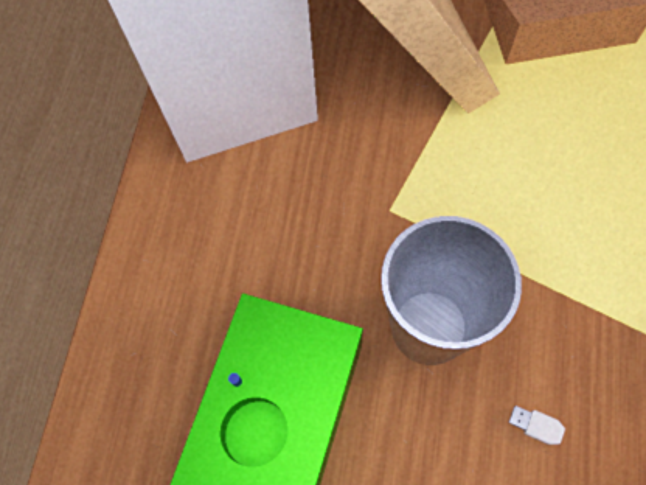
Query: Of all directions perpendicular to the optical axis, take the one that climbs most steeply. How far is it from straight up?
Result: roughly 68°
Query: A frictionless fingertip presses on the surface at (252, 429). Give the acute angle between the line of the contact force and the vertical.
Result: roughly 0°
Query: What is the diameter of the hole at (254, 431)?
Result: roughly 40 millimeters
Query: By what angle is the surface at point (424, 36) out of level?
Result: roughly 90°
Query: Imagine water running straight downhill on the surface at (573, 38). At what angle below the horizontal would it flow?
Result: roughly 90°
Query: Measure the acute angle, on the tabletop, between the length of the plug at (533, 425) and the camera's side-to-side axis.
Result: roughly 25°
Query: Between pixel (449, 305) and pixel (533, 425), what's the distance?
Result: roughly 98 millimeters
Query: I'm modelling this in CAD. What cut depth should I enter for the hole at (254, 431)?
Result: roughly 19 millimeters
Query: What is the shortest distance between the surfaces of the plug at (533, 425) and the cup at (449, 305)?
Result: roughly 50 millimeters
